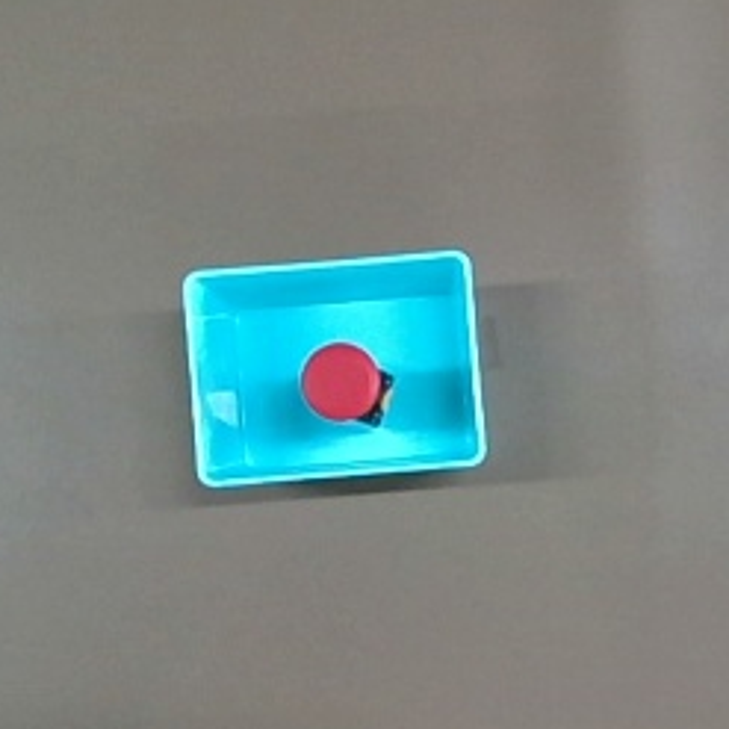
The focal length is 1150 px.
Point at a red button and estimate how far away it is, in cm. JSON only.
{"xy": [337, 376], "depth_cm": 56.1}
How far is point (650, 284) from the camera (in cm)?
64.3
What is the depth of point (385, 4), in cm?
64.4
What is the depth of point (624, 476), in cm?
64.2
